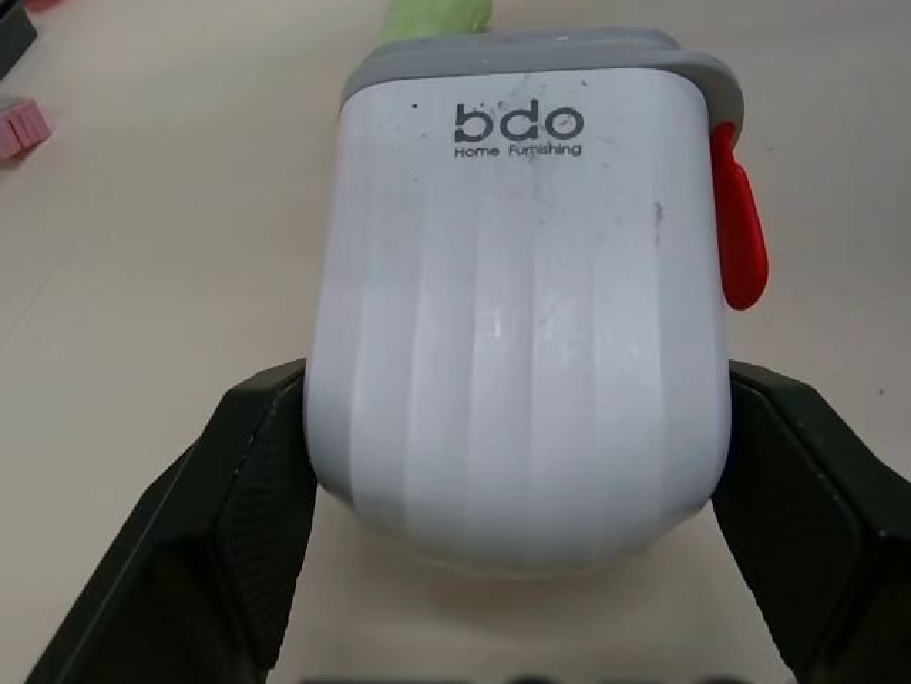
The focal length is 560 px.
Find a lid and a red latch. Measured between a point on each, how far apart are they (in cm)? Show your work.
Lid: pixel (605, 49), depth ≈ 8.6 cm
Red latch: pixel (742, 245), depth ≈ 9.2 cm
Offset in the image plane ≈ 3.8 cm
Depth offset = 9.2 - 8.6 = 0.6 cm
Total distance = sqrt(offset in the image plane^2 + depth offset^2) = sqrt(3.8^2 + 0.6^2) = 3.8 cm
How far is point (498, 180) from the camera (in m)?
0.08
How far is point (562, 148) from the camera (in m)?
0.08
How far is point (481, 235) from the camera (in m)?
0.08
